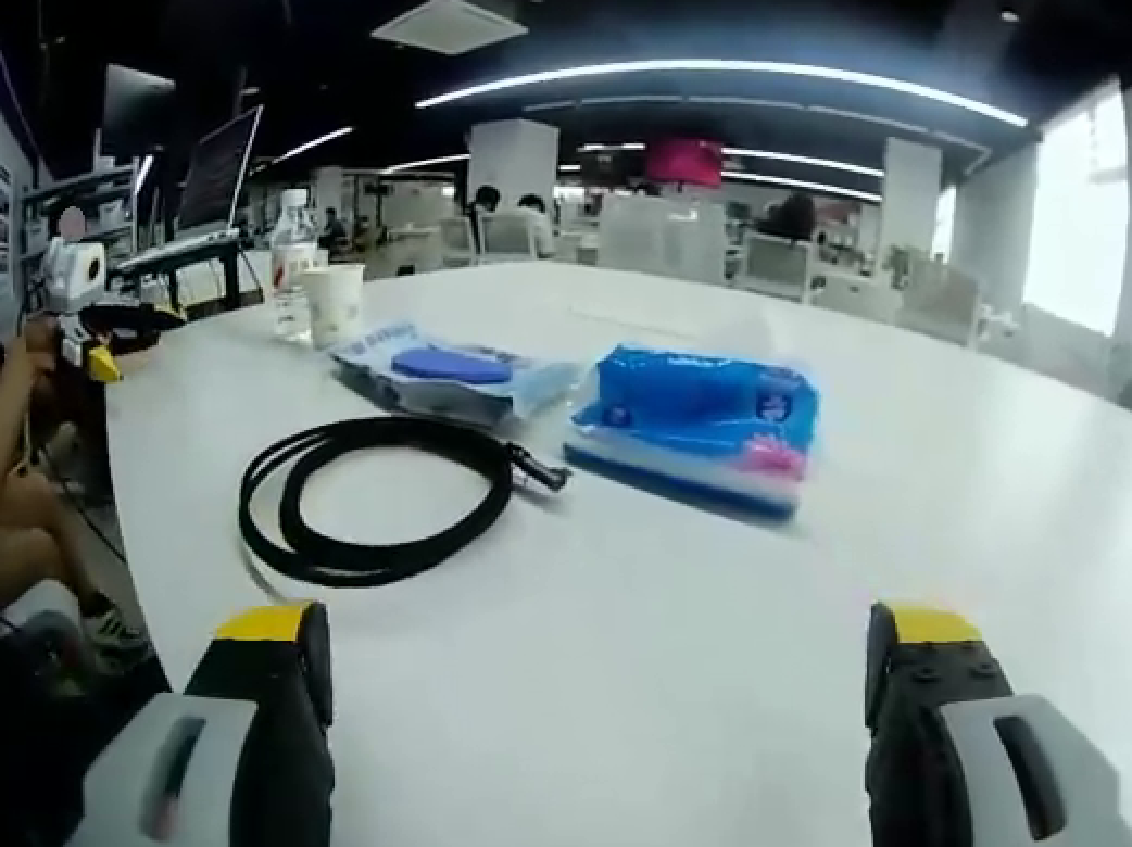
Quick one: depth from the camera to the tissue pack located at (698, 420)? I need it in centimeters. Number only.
25.2
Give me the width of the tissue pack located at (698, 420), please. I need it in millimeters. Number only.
77
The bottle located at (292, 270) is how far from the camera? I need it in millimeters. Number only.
421
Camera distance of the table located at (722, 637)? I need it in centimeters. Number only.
15.3
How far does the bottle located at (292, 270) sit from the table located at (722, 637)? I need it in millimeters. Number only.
529
